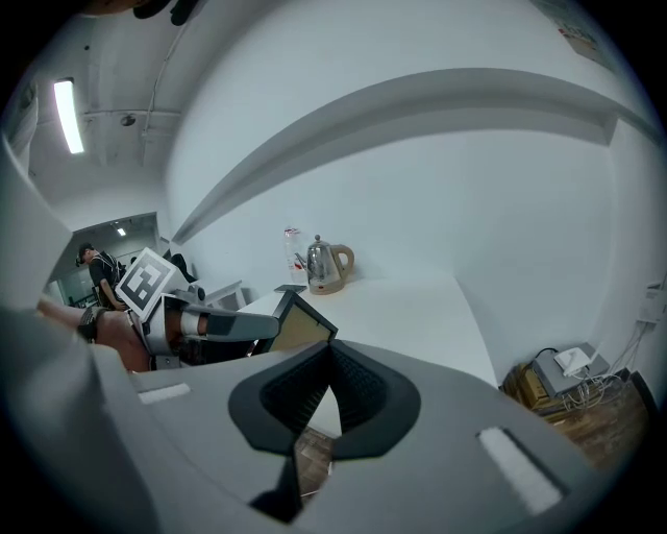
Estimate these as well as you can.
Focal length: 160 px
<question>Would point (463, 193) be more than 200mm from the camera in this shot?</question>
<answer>yes</answer>
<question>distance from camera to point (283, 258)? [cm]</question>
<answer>Somewhere near 91.8cm.</answer>
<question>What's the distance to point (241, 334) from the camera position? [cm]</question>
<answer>13.8cm, roughly.</answer>
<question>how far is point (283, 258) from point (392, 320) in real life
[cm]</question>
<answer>The distance is about 72.7cm.</answer>
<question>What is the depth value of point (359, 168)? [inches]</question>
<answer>Maybe 22.7in.</answer>
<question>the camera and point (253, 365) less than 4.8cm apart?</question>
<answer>no</answer>
